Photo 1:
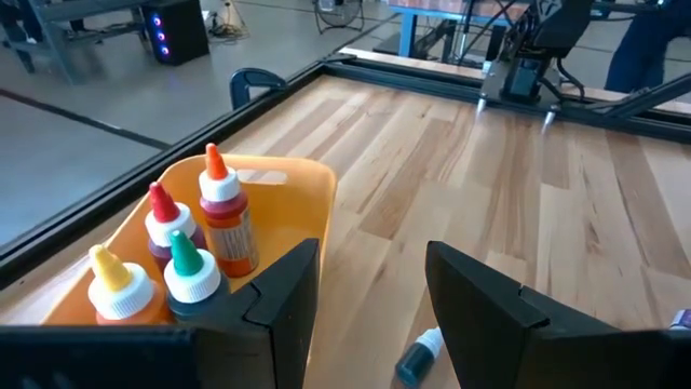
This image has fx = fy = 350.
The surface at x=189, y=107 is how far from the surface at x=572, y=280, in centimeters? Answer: around 282.7 cm
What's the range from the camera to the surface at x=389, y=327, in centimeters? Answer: around 27.6 cm
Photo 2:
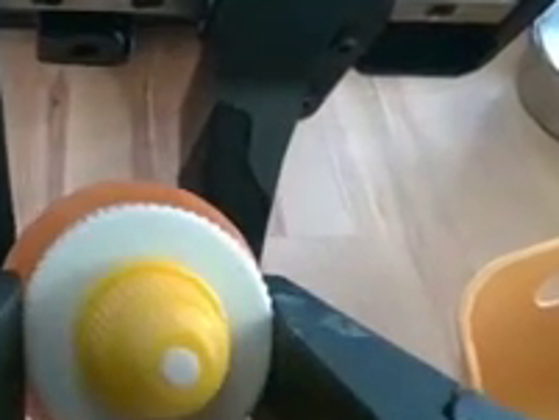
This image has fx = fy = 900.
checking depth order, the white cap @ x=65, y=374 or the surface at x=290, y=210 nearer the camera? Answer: the white cap @ x=65, y=374
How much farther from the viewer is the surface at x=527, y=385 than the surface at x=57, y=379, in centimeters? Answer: around 24.1 cm
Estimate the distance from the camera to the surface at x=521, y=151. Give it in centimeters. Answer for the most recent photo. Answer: around 47.8 cm
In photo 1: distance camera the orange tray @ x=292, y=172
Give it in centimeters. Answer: around 31.6 cm
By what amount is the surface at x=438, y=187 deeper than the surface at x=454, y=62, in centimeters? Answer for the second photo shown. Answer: around 23.5 cm
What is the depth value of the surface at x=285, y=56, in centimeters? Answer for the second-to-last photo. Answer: around 348.1 cm
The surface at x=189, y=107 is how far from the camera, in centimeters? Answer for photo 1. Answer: around 264.4 cm
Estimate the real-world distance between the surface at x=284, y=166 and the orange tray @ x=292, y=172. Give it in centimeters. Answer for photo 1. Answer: around 0.8 cm
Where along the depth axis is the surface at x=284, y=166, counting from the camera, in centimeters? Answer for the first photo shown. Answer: around 31.5 cm
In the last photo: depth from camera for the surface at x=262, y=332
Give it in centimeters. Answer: around 9.6 cm
